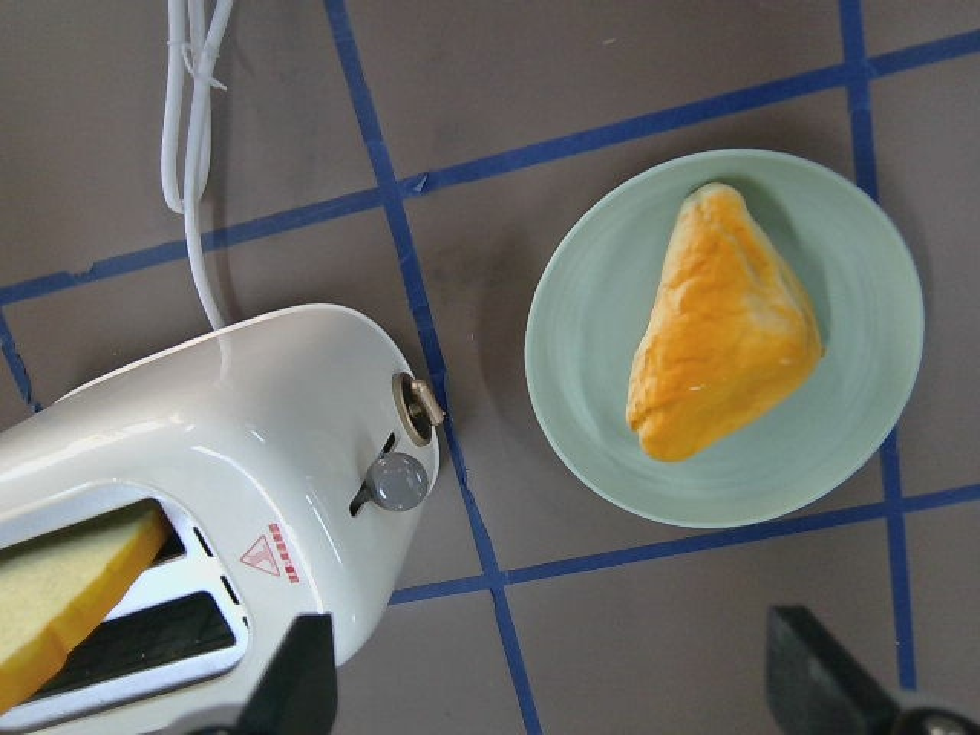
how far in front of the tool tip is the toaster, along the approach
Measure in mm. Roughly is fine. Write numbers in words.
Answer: Ninety-six millimetres.
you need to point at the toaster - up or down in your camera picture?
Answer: Up.
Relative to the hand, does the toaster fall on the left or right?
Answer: Left.
